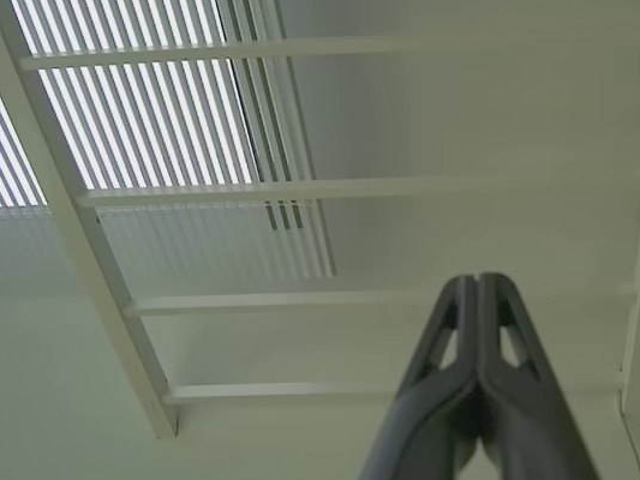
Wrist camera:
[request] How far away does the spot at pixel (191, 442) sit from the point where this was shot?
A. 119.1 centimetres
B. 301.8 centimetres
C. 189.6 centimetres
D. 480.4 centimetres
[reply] A
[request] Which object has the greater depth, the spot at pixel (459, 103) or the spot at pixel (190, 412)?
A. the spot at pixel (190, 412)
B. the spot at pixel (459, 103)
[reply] A
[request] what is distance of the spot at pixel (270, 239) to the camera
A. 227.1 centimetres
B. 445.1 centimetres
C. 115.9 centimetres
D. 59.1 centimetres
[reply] C
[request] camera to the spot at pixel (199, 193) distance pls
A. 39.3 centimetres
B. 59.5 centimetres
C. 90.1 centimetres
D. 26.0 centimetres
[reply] C
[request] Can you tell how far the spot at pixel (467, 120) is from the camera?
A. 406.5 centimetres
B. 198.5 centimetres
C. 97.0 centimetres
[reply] C
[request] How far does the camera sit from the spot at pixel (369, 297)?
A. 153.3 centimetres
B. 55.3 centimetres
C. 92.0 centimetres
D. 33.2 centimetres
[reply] C
